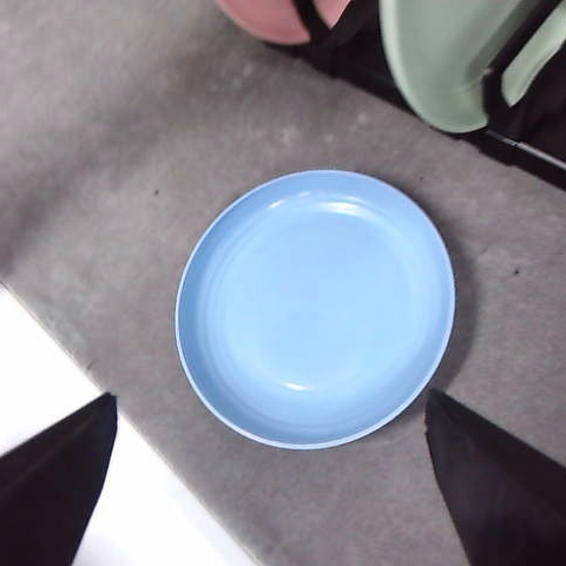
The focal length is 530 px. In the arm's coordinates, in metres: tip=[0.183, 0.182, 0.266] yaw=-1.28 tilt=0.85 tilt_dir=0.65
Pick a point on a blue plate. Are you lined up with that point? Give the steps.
Blue plate: pixel (317, 297)
Spot straight below the gripper: (414, 476)
Error right in the picture: about -0.056 m
Error up in the picture: about 0.121 m
Picture right, in the arm's axes = (cos(yaw), sin(yaw)) = (cos(-1.28), sin(-1.28)) = (0.287, -0.958)
Picture up, in the arm's axes = (-sin(yaw), cos(yaw)) = (0.958, 0.287)
Move = error right * picture right + error up * picture up = -0.056 * (0.287, -0.958) + 0.121 * (0.958, 0.287) = (0.100, 0.088) m
Goal = tip + move = (0.183, 0.182) + (0.100, 0.088) = (0.283, 0.270) m
Length of the move = sqrt(0.100^2 + 0.088^2) = 0.133 m
Lined up (within 0.02 m)? 0.133 >= 0.02, so no
